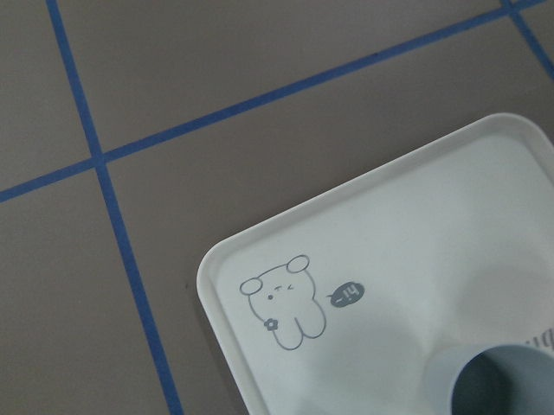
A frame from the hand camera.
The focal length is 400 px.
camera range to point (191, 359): 0.29 metres
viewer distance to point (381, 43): 0.34 metres
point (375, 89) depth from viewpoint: 0.33 metres
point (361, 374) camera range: 0.29 metres
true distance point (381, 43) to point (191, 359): 0.30 metres
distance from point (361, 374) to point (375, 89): 0.22 metres
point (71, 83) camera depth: 0.34 metres
